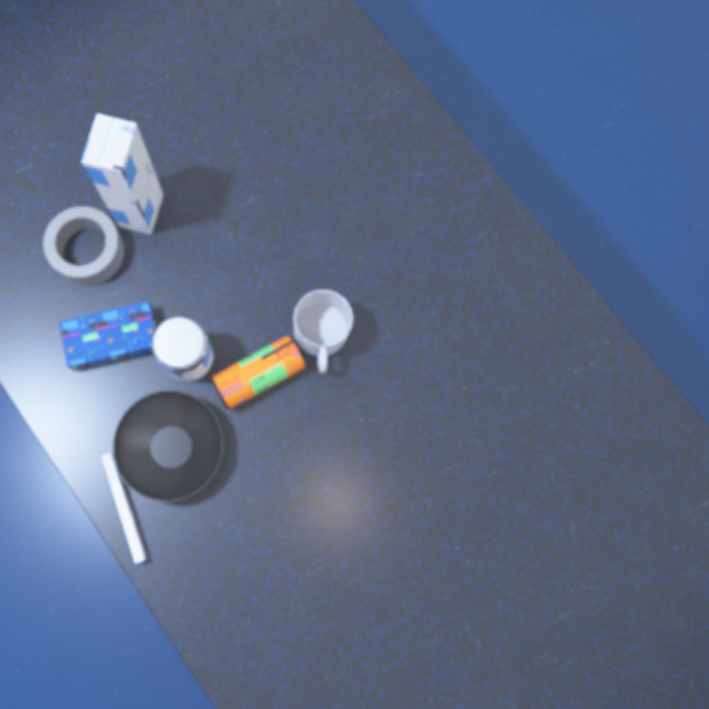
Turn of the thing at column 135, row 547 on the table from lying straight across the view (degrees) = 69 degrees
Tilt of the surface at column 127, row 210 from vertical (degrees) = 0 degrees
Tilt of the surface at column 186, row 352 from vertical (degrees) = 89 degrees
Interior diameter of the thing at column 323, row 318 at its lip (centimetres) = 8 cm
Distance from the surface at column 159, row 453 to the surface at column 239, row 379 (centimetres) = 16 cm
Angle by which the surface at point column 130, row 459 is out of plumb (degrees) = 51 degrees
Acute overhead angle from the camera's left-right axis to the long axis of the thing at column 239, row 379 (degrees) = 30 degrees
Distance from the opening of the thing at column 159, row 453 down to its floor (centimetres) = 4 cm
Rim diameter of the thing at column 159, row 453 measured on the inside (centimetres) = 15 cm
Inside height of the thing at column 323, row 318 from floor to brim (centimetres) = 7 cm
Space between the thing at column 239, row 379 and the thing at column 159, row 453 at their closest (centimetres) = 2 cm
